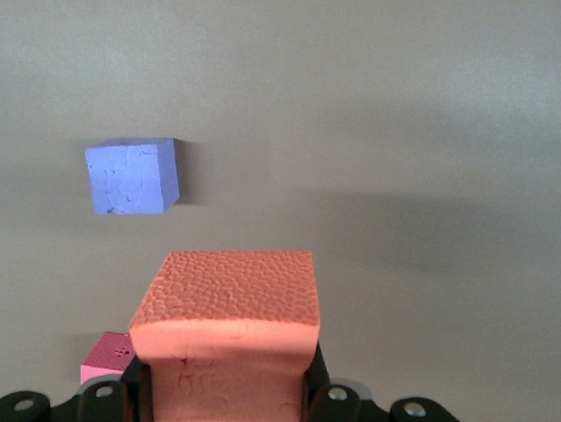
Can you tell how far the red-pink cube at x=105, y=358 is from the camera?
Depth: 41.4 cm.
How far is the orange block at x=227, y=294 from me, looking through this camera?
14.6 cm or so.
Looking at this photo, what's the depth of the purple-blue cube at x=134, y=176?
Depth: 34.8 cm.
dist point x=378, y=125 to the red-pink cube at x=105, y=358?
Close to 35.0 cm.
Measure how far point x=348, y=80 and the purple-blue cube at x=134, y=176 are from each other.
My estimate is 20.5 cm.
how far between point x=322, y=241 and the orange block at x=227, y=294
I get 28.4 cm.
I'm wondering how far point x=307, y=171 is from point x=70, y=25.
25.4 cm
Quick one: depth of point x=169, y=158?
37.8 cm.
